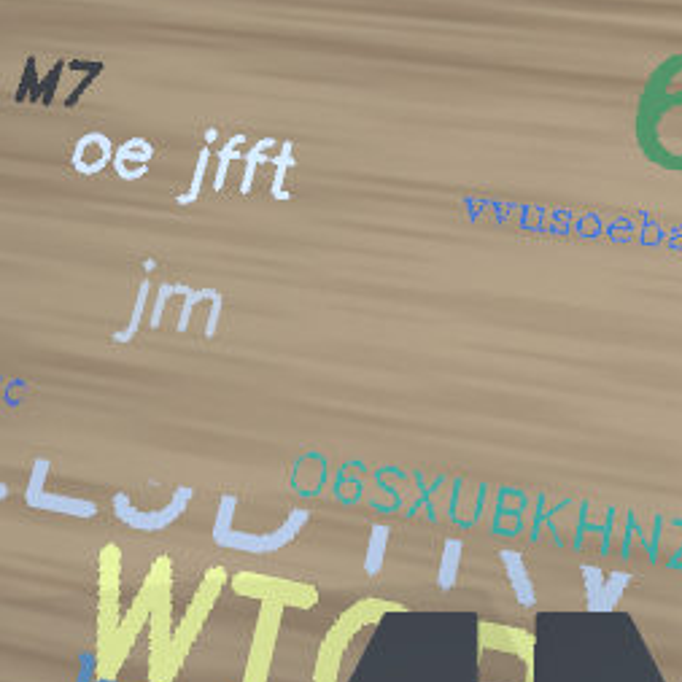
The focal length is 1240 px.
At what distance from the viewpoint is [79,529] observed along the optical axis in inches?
6.19

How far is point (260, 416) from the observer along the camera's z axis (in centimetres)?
15.4

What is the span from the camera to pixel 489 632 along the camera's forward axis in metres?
0.14

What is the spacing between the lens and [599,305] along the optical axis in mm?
144

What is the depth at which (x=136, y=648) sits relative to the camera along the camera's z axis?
151mm

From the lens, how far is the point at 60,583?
15.6cm

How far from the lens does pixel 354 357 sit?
0.499 feet
